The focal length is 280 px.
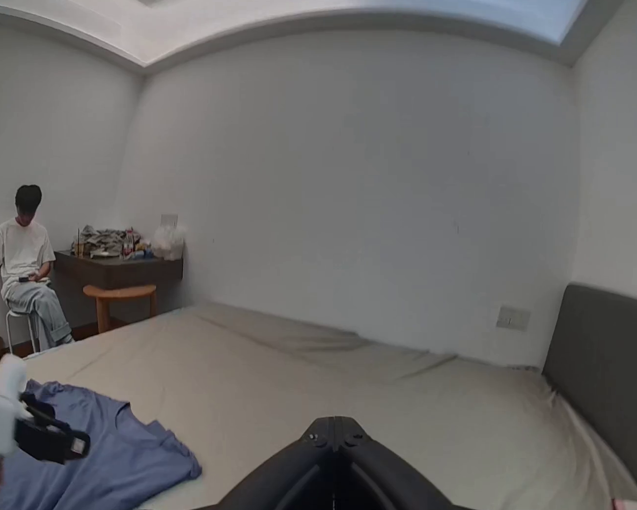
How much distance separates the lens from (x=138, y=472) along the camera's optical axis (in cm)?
35.0

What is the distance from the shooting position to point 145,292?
1.332 meters

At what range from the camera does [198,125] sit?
1.735 metres

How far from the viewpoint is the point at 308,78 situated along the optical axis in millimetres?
1483

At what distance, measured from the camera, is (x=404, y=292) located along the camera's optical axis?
131.9cm

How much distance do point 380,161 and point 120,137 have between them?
86.93 inches

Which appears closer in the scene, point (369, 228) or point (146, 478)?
point (146, 478)

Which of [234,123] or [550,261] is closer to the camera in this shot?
[550,261]

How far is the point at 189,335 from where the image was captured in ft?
3.568

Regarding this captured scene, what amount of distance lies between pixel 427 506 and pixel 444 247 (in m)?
1.351

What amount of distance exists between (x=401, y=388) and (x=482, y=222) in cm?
88.0

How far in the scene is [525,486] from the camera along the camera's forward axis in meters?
0.363

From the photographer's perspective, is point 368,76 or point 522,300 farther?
point 368,76

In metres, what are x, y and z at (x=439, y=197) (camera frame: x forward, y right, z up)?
(1.268, 0.582, 0.296)

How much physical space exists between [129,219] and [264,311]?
57.43 inches

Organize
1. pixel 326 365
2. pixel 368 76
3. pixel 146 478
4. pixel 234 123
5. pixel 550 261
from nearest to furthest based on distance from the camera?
pixel 146 478 → pixel 326 365 → pixel 550 261 → pixel 368 76 → pixel 234 123

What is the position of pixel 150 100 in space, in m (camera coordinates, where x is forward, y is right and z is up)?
(1.946, -1.449, 1.393)

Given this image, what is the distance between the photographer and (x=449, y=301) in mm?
1249

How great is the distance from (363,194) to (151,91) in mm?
2152

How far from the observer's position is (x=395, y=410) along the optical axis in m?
0.719

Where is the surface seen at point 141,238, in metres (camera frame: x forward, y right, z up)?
(1.891, -1.356, 0.173)

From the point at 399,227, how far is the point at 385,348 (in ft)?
1.938

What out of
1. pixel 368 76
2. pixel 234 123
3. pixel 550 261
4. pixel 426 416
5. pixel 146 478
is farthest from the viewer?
pixel 234 123
